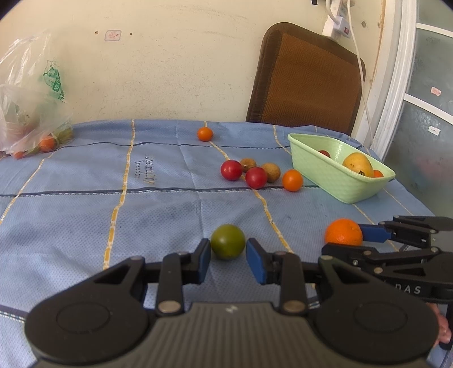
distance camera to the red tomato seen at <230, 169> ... 26.9cm
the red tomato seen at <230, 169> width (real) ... 2.8cm
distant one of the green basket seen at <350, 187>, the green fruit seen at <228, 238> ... The green basket
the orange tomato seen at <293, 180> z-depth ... 27.1cm
